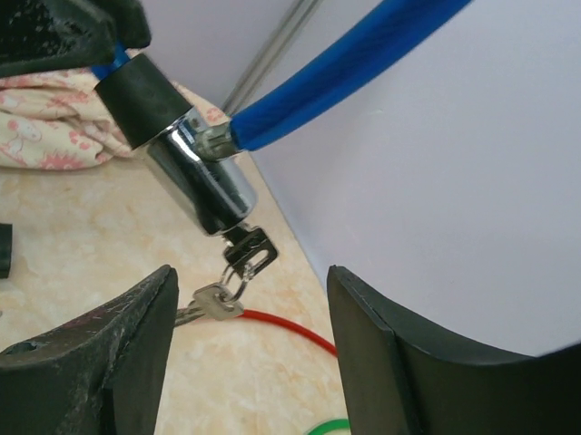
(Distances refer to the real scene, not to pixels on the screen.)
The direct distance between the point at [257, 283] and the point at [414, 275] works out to 25 cm.
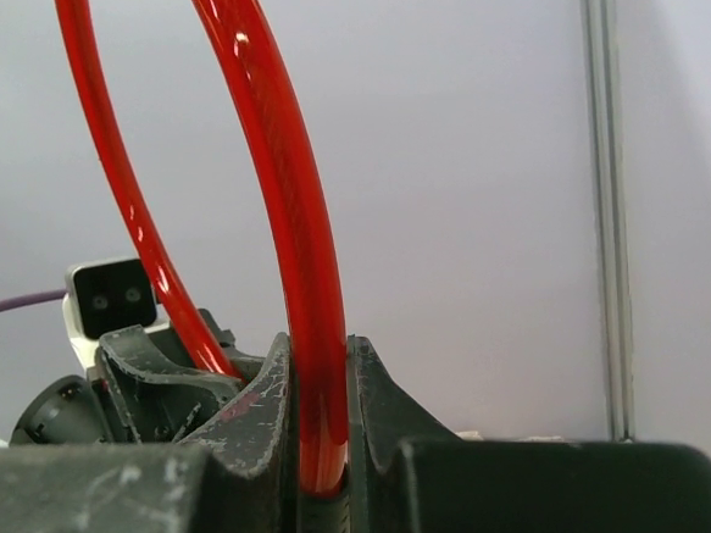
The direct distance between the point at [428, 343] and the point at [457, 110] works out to 34 cm.
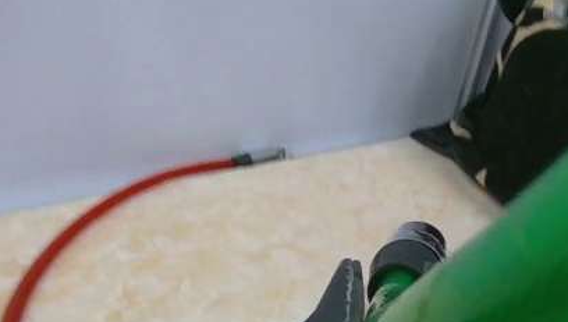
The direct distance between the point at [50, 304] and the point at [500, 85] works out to 56 cm.
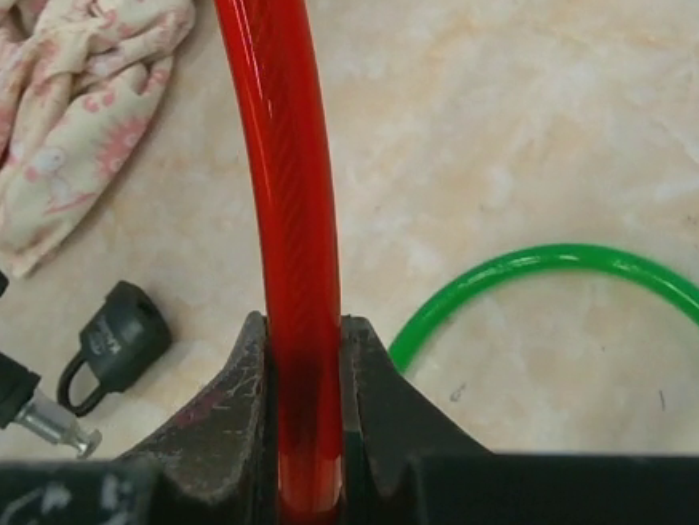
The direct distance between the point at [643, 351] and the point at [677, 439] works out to 4 cm.
